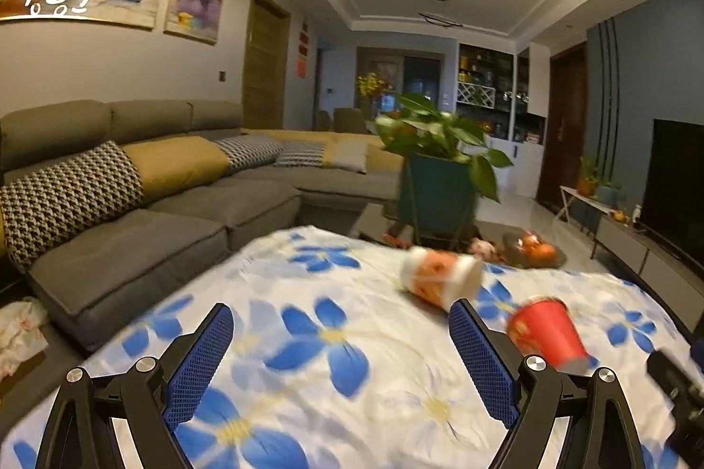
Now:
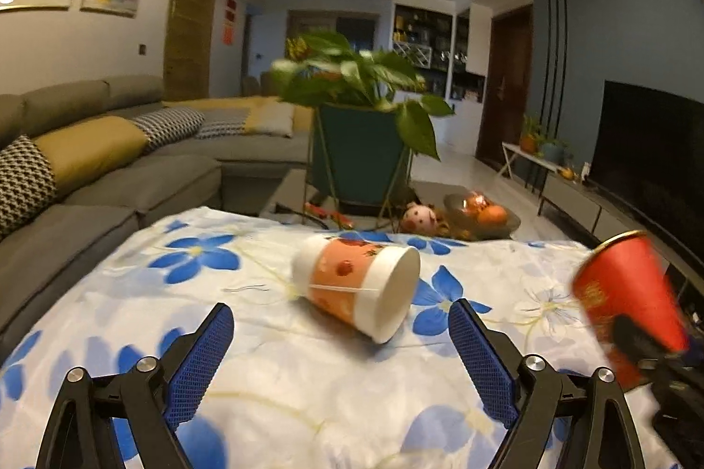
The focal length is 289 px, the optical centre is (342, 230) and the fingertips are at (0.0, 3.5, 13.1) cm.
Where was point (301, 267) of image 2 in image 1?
[409, 267]
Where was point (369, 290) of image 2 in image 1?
[454, 282]
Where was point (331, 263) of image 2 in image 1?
[430, 264]
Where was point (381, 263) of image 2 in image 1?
[463, 265]
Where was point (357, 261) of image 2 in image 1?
[447, 263]
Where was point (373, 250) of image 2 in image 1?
[457, 257]
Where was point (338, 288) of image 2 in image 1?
[434, 279]
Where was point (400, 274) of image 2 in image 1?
[472, 277]
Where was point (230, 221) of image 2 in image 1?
[337, 238]
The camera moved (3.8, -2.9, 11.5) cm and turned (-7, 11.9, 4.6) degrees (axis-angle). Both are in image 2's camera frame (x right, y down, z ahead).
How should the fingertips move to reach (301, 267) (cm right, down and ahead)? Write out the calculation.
Match in image 1: (409, 267)
Lens distortion: small
With the camera's turn undone = (409, 267) rotated by (7, -11.9, -4.6) degrees = (349, 228)
Disparity in x = 349 - 301 = 48 px
Pixels from centre = 349 - 342 = 7 px
Depth = (focal length · move right - pixels from centre · move ahead) / disparity = (289 · 3.8 - 7 · 11.5) / 48 = (1098.2 - 80.5) / 48 = 1017.7 / 48 = 21.2 cm
Right of the camera = (x - centre x) · depth / focal length = (301 - 342) · 21.2 / 289 = -3.0 cm
Down from the camera = (y - centre y) · depth / focal length = (267 - 230) · 21.2 / 289 = 2.7 cm
From the fingertips = (right, down, depth) - fingertips = (-3.0, 2.7, 21.2) - (0.0, 3.5, 13.1) = (-3.0, -0.8, 8.1) cm
Between the fingers? no
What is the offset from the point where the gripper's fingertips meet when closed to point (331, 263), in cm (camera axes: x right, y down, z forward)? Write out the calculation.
Match in image 1: (430, 264)
Lens distortion: small
With the camera's turn undone = (430, 264) rotated by (7, -11.9, -4.6) degrees = (368, 223)
Disparity in y = 223 - 263 = -40 px
Pixels from centre = 223 - 230 = -7 px
Depth = (focal length · move down - pixels from centre · move ahead) / disparity = (289 · (-2.9) - (-7) · 11.5) / (-40) = (-838.1 - (-80.5)) / (-40) = -757.6 / (-40) = 18.9 cm
Right of the camera = (x - centre x) · depth / focal length = (331 - 342) · 18.9 / 289 = -0.7 cm
Down from the camera = (y - centre y) · depth / focal length = (263 - 230) · 18.9 / 289 = 2.2 cm
From the fingertips = (right, down, depth) - fingertips = (-0.7, 2.2, 18.9) - (0.0, 3.5, 13.1) = (-0.7, -1.3, 5.8) cm
Between the fingers? no
